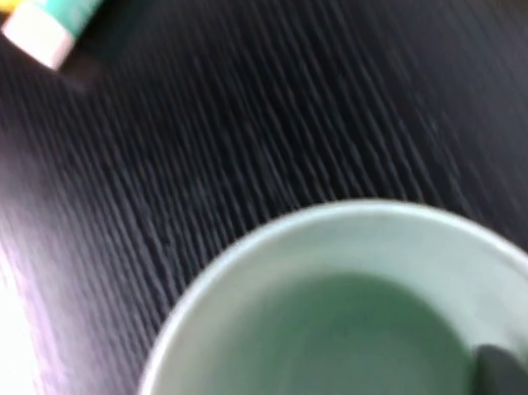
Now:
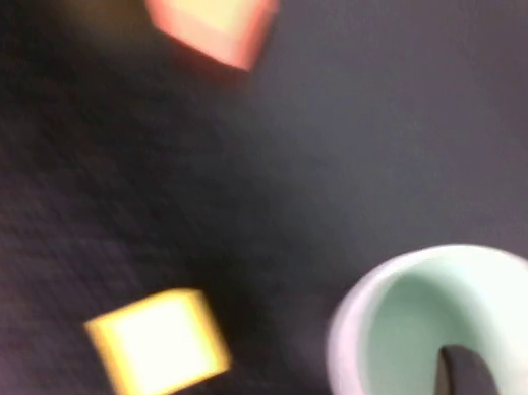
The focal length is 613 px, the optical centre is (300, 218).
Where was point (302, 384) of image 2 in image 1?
out of view
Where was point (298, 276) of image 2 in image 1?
out of view
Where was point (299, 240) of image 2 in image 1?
out of view
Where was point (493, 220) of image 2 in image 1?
out of view
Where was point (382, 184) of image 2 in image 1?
out of view
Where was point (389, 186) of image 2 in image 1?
out of view
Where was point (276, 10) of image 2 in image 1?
out of view
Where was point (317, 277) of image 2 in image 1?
out of view
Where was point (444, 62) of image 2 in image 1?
out of view
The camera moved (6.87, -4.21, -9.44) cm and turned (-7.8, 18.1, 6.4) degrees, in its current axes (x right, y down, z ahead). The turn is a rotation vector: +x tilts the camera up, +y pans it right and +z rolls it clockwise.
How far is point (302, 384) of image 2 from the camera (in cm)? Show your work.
Match in image 1: out of view, so can't triangulate
Estimated depth ≈ 31.3 cm
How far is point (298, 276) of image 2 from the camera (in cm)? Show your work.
Match in image 1: out of view, so can't triangulate
Estimated depth ≈ 31.8 cm
